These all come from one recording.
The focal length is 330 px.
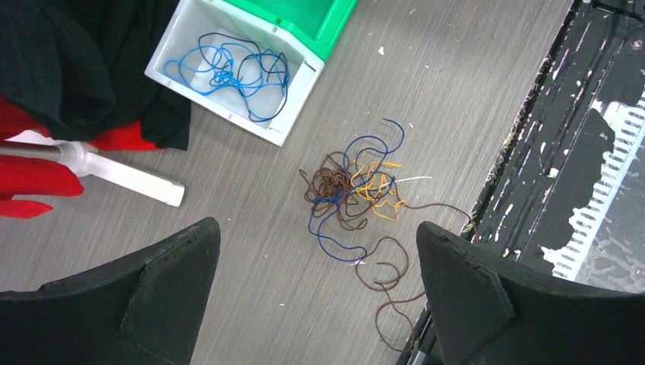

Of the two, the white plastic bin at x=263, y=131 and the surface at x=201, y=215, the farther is the surface at x=201, y=215.
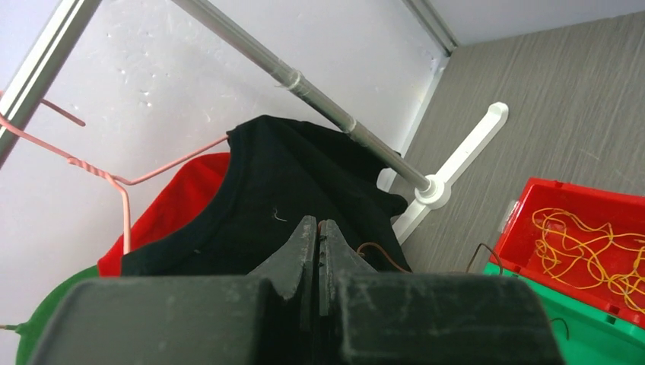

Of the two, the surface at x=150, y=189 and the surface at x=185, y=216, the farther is the surface at x=150, y=189.
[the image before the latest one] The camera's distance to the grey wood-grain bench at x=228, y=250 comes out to 18.1 in.
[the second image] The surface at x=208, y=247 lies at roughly 11.1 in from the camera.
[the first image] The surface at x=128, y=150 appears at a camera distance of 18.7 in.
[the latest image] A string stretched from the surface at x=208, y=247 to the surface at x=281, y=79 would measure 7.5 in.
